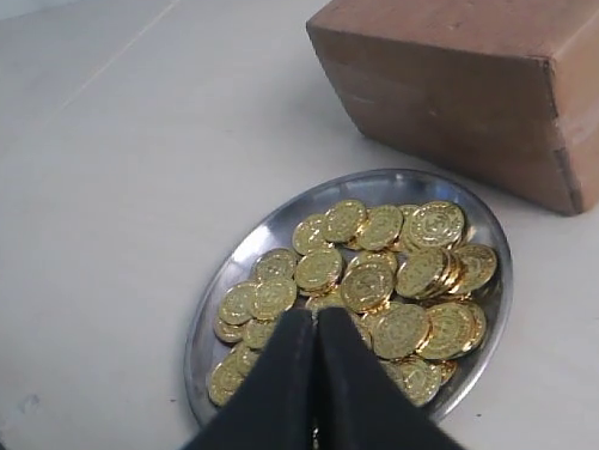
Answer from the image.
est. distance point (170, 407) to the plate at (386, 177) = 20.5 centimetres
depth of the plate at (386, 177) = 40.6 centimetres
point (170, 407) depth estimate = 38.2 centimetres
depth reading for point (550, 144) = 28.8 centimetres
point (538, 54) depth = 25.4 centimetres
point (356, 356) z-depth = 9.6 centimetres
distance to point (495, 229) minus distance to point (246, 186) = -18.2 centimetres
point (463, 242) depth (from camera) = 34.3 centimetres
